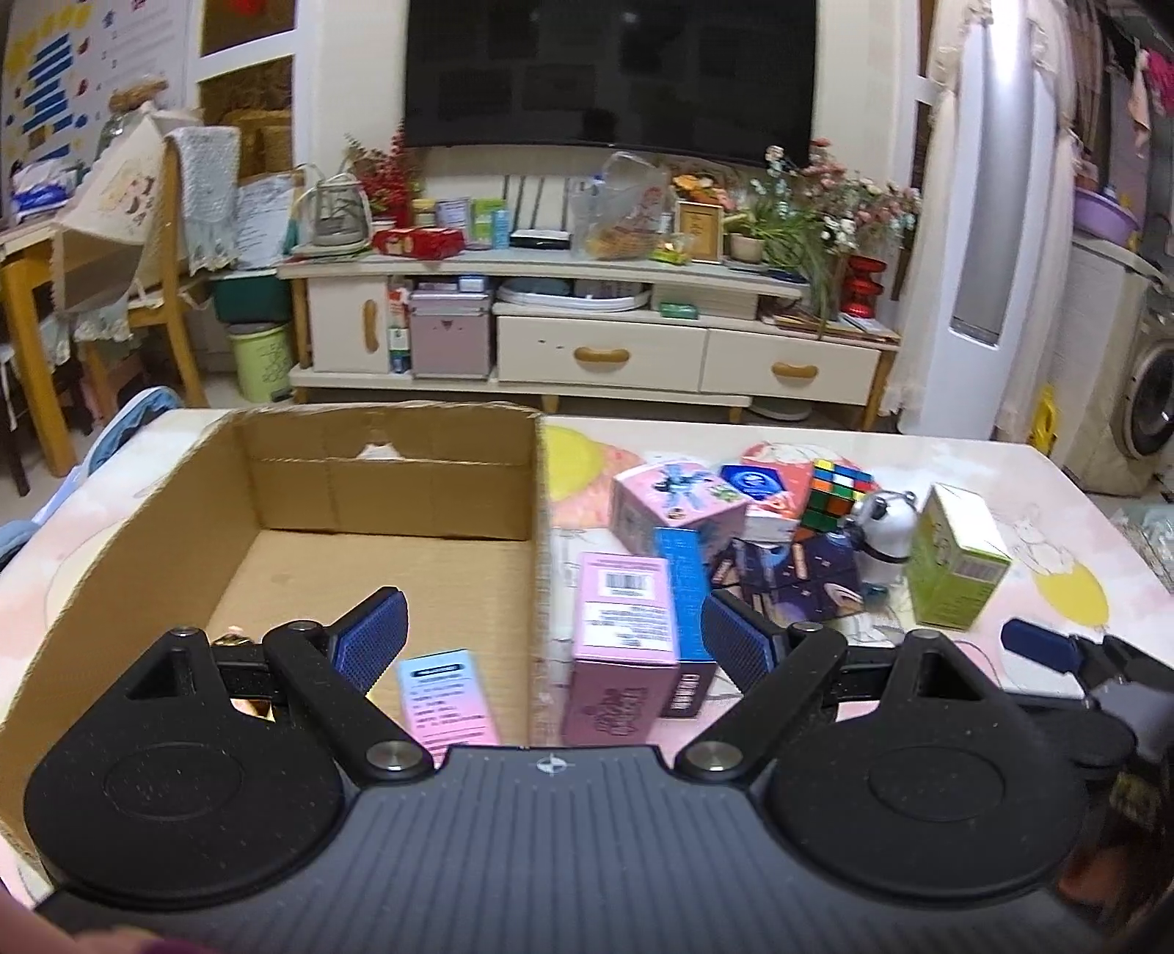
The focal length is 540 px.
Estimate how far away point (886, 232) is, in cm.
119.9
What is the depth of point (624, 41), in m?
1.06
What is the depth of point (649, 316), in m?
1.23
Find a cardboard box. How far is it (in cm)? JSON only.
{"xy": [295, 511], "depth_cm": 33.1}
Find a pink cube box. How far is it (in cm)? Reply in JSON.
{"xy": [625, 657], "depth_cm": 19.4}
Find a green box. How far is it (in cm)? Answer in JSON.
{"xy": [960, 558], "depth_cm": 26.5}
